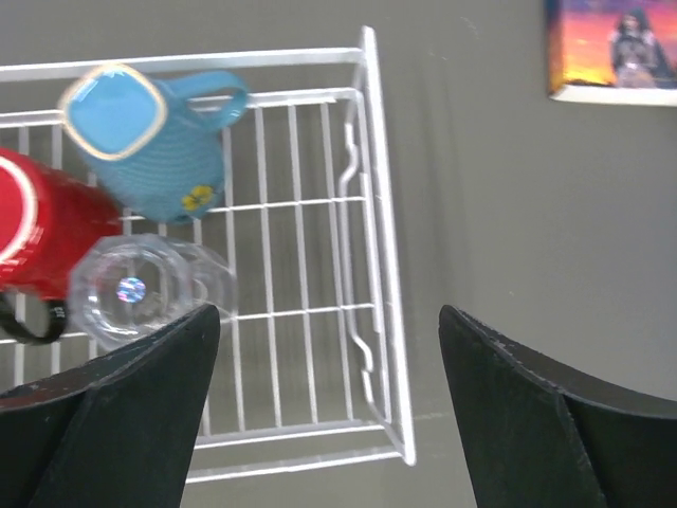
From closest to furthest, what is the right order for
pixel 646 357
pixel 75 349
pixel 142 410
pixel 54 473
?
pixel 54 473
pixel 142 410
pixel 75 349
pixel 646 357

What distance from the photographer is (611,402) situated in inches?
2.69

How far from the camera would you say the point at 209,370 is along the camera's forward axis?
13.9 centimetres

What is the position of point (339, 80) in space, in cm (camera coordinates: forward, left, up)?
(38.7, -0.1, 16.5)

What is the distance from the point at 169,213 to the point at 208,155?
1.92 inches

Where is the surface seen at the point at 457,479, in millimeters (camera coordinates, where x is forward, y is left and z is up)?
(348, -101, -188)

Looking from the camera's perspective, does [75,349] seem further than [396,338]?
Yes

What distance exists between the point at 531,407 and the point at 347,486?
1.014ft

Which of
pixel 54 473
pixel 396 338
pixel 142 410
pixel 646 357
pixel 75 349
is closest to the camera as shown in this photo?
pixel 54 473

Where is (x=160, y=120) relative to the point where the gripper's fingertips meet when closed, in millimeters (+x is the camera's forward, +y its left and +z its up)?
(72, 92, 94)

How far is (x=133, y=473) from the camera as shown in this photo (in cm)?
8.6

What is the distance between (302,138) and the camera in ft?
1.235

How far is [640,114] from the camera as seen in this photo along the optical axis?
399mm

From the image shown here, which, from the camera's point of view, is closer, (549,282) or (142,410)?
(142,410)

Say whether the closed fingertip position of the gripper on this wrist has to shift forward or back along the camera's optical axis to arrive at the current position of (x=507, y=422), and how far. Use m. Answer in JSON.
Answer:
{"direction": "back", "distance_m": 0.057}

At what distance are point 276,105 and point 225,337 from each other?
0.198 metres

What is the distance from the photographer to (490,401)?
0.101 metres

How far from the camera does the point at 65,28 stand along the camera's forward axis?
380 millimetres

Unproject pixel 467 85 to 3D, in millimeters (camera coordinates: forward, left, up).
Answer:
(393, -123, 164)

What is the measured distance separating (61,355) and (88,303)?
0.529 feet

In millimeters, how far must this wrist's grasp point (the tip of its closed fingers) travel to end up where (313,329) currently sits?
212

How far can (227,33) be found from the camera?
38.7cm

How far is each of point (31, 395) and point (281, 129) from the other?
0.335 meters

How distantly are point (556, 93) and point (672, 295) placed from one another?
0.707ft

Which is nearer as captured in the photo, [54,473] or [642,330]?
[54,473]

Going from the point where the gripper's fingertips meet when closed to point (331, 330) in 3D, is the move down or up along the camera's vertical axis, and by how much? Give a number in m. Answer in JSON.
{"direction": "down", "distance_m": 0.043}

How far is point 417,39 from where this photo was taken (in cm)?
39.7
